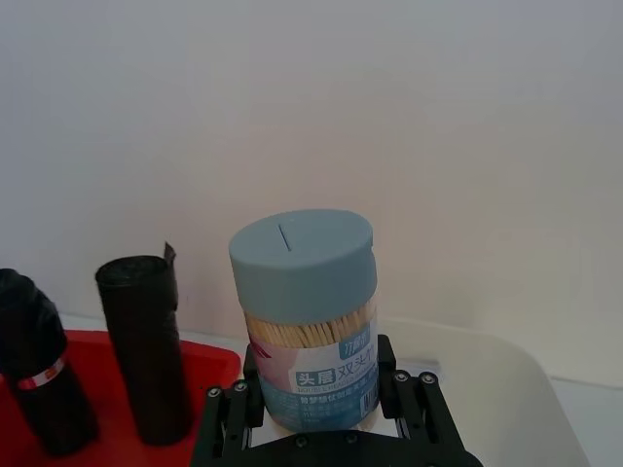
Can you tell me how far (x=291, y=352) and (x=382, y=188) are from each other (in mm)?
231

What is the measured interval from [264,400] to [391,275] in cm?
24.8

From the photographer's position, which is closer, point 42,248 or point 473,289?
point 473,289

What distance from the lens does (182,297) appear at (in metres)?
0.418

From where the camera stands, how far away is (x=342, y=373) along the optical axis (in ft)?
0.396

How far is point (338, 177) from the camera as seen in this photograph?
325 millimetres

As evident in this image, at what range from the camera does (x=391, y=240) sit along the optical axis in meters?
0.348

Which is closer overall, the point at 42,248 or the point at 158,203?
the point at 158,203

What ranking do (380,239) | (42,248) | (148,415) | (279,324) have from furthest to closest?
(42,248) → (380,239) → (148,415) → (279,324)

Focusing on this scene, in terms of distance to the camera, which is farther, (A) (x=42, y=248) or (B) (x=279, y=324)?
(A) (x=42, y=248)

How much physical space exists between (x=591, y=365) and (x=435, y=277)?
19.0 centimetres

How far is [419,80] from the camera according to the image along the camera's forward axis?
277 millimetres

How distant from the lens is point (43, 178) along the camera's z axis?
369 mm

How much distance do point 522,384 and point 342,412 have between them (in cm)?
21.2

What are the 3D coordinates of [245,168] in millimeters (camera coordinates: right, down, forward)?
(-55, -57, 334)

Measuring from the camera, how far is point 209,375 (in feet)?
1.050

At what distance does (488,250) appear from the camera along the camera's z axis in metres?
0.337

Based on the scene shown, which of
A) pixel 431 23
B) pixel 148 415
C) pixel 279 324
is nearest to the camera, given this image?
pixel 279 324

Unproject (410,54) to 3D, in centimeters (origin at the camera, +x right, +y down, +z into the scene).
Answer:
(7.2, -12.7, 27.0)

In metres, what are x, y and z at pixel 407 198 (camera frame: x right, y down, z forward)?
(0.083, -0.030, 0.325)

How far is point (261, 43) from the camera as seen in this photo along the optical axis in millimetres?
282

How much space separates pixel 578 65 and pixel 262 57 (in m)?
0.220

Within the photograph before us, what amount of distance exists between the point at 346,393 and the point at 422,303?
27.2 centimetres
